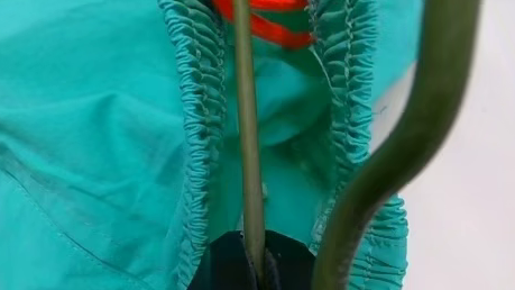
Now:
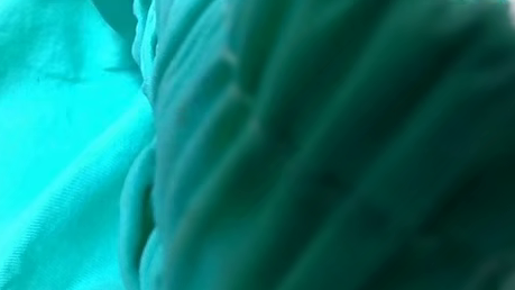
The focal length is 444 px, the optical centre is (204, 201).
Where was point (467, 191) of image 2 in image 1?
out of view
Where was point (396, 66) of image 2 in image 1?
out of view
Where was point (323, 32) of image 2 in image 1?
out of view
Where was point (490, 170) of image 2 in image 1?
out of view
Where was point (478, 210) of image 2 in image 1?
out of view
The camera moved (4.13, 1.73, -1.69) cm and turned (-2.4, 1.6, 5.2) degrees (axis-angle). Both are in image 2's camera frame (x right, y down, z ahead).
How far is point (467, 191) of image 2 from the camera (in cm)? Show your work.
Same point in image 1: out of view, so can't triangulate
Depth by eye: about 7.7 cm
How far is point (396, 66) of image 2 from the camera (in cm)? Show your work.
Same point in image 1: out of view, so can't triangulate
Depth by eye: about 7.4 cm
